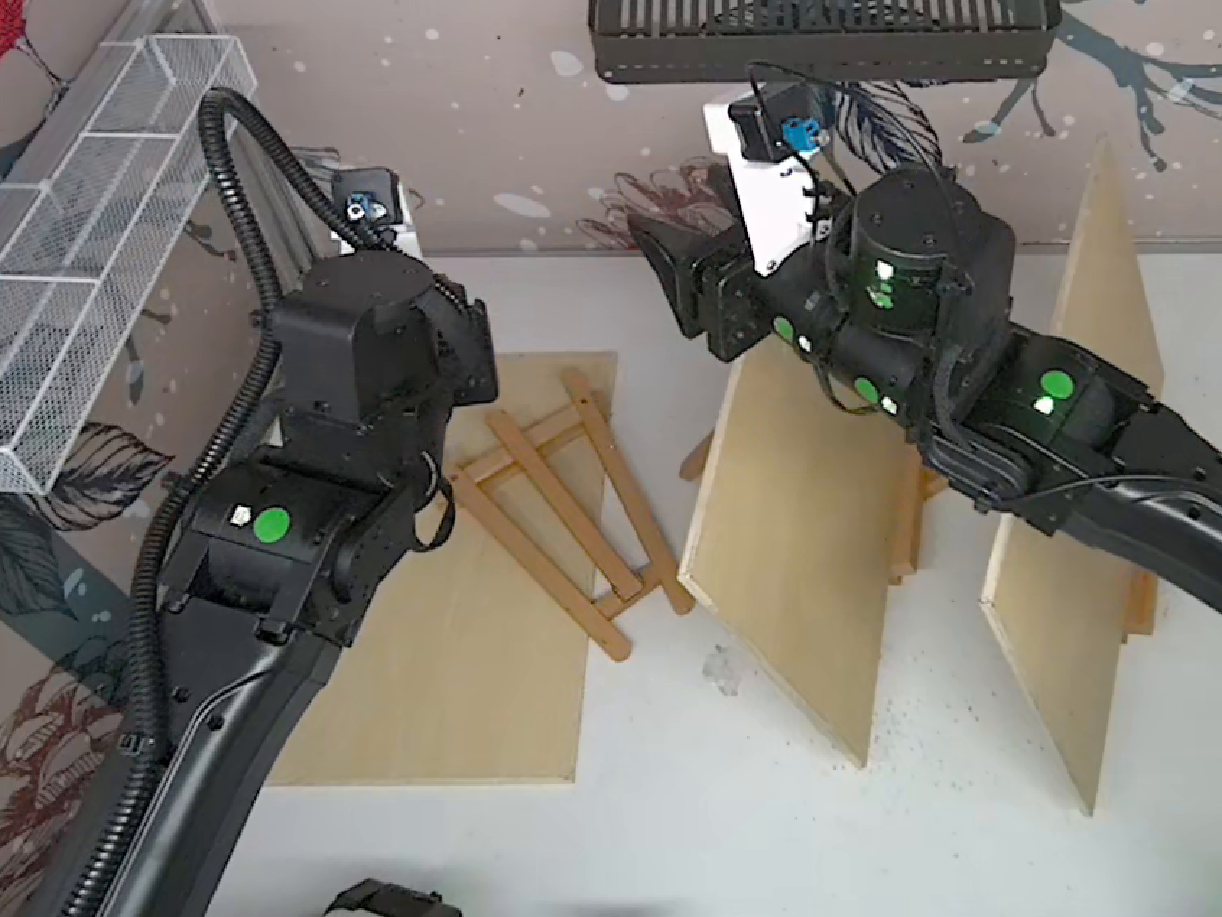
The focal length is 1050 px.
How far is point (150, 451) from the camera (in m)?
0.982
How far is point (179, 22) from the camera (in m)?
0.978
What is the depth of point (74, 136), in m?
0.822
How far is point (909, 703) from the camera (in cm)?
89.3
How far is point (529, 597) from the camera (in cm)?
95.1
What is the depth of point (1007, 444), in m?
0.477
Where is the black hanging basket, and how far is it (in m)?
(660, 12), 0.949 m
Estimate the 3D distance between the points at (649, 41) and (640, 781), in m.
0.633
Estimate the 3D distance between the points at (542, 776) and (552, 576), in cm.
17.4
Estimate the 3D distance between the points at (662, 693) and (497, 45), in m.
0.655
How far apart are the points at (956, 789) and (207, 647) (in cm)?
61.7
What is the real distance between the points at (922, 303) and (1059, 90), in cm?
75.1
